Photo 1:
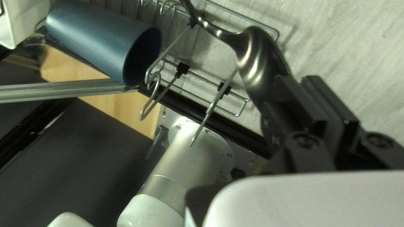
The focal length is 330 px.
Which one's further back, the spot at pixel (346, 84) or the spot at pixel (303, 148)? The spot at pixel (346, 84) is further.
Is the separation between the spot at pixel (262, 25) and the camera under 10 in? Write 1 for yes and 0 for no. 0
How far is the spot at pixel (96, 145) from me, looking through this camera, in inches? It's about 34.6 in away.
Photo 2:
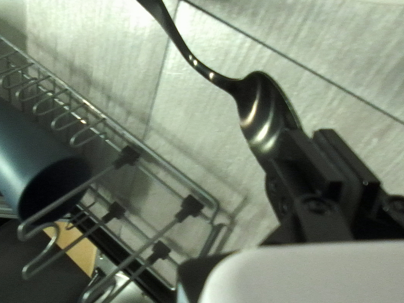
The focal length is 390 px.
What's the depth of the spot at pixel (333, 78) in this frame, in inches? It's 9.3 in away.
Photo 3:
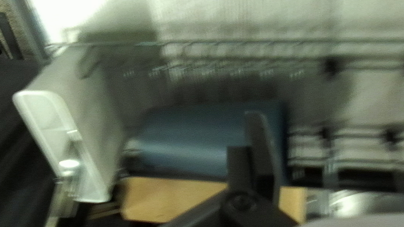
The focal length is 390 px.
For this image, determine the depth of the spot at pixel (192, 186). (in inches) The camera is 21.3 in from the spot at pixel (192, 186).
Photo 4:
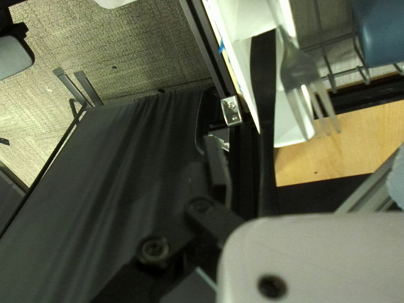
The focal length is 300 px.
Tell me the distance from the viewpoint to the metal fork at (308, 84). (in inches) It's about 7.9 in away.
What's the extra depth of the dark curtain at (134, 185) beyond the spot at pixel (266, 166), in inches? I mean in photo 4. Looks like 29.4 in.
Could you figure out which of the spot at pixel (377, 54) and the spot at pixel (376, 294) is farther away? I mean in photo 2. The spot at pixel (377, 54) is deeper.
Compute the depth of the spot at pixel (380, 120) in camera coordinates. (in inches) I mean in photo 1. Its depth is about 17.5 in.
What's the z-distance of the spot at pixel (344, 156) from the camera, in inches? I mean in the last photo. It's roughly 16.4 in from the lens.
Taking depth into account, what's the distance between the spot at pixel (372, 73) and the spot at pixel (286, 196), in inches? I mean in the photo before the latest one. Best guess: 7.9 in.
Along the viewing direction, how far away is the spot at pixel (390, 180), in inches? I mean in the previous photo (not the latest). 17.9 in, roughly.
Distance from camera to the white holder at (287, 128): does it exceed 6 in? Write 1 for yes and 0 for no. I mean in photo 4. 1
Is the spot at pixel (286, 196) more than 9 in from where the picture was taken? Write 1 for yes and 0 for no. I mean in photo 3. 1
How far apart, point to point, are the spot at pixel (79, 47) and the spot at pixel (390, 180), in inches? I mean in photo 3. Around 15.1 in.
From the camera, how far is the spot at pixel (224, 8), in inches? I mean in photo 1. 16.1 in from the camera.
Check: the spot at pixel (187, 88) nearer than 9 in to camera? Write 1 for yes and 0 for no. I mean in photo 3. 0
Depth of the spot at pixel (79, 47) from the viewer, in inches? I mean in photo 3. The camera is 17.2 in from the spot at pixel (79, 47).
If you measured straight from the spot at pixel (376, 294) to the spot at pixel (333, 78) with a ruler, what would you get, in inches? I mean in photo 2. roughly 7.0 in
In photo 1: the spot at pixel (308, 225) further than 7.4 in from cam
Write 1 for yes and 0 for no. 0
